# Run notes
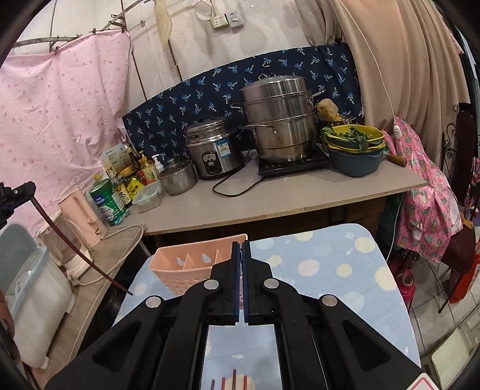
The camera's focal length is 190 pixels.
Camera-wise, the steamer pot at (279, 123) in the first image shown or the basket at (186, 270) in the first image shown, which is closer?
basket
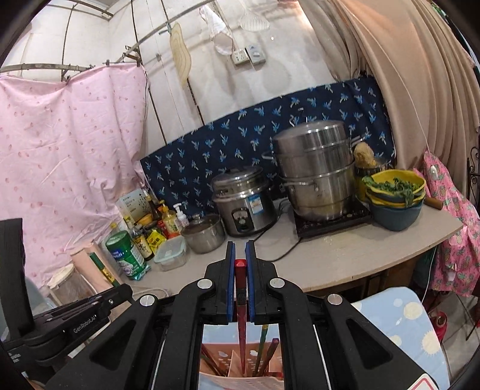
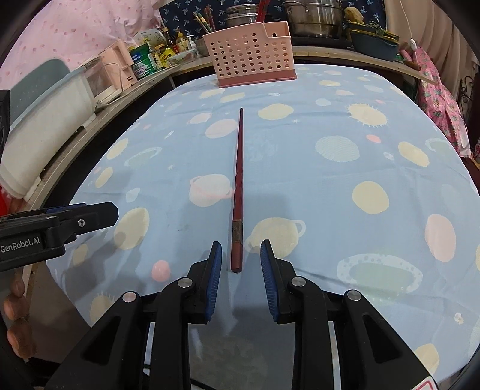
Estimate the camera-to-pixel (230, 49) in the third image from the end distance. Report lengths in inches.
32.4
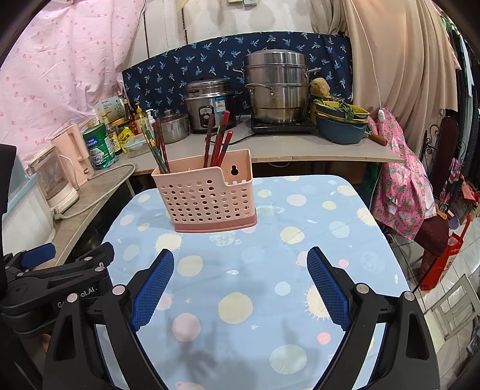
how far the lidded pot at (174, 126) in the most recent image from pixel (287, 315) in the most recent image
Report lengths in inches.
33.1
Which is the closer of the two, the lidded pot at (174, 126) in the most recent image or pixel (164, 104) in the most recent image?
lidded pot at (174, 126) in the most recent image
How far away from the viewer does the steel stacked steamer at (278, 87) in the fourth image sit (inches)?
24.0
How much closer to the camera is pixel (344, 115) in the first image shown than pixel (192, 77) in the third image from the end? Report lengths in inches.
6.9
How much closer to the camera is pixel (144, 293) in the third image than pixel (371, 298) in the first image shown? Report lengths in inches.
5.1
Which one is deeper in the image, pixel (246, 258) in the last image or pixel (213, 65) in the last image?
pixel (213, 65) in the last image
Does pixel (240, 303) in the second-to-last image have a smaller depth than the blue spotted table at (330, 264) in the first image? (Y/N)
Y
